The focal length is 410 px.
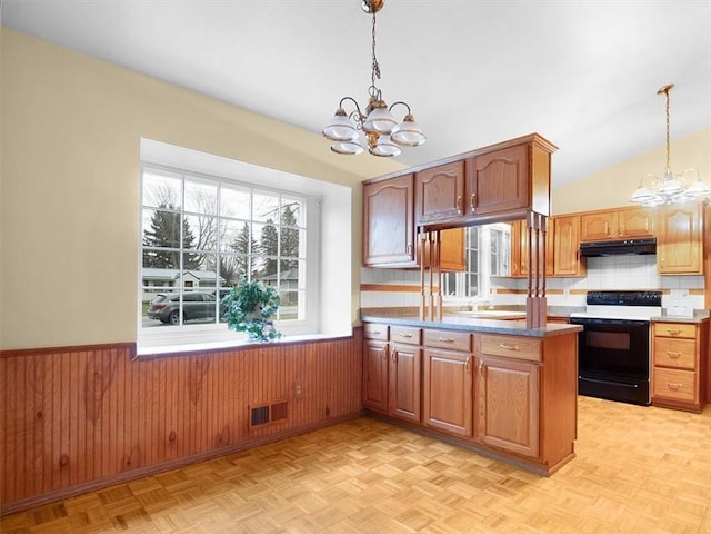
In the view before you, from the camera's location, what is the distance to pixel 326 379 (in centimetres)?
341

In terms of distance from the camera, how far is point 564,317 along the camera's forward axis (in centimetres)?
492

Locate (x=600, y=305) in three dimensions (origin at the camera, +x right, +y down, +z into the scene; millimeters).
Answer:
(2998, 469, 5039)

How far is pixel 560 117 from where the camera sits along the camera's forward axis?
3.91m

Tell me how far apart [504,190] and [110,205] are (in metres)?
2.45

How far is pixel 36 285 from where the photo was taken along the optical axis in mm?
2133

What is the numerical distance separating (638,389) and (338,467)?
10.9ft

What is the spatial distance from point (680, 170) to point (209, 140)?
16.6 ft

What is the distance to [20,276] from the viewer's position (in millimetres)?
2086

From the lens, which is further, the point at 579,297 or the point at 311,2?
the point at 579,297

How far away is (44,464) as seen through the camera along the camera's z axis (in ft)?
7.00

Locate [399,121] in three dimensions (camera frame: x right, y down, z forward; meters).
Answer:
(0.36, -1.20, 3.42)

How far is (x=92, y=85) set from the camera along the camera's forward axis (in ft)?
7.63

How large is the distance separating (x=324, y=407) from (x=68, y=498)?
1.76m

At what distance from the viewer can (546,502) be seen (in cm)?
221

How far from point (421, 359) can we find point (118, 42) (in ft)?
9.23

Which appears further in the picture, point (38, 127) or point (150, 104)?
point (150, 104)

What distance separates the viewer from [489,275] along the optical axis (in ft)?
18.0

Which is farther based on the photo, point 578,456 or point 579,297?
point 579,297

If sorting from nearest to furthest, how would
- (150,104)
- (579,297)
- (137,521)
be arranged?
(137,521) → (150,104) → (579,297)

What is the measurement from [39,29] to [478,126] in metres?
3.19

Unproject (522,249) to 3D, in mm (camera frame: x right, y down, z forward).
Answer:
(2270, -234, 5590)

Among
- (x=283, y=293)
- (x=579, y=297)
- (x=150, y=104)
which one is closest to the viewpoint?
(x=150, y=104)
